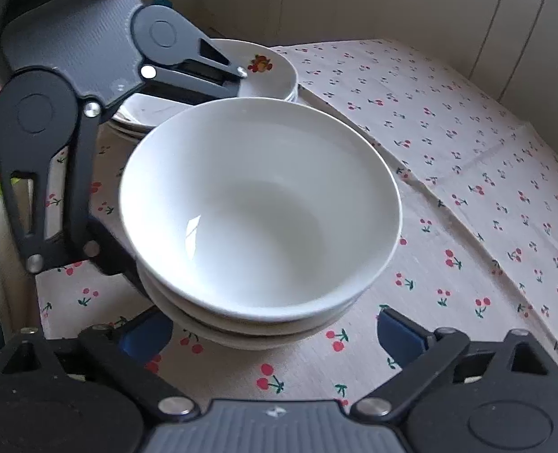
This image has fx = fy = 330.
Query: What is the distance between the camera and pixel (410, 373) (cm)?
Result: 6.8 cm
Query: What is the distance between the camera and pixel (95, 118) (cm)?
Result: 13.1 cm
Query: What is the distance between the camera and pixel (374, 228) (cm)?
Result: 13.6 cm
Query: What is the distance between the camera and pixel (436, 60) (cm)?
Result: 46.6 cm
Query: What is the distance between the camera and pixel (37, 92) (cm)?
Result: 10.8 cm
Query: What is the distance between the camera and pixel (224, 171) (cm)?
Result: 15.1 cm
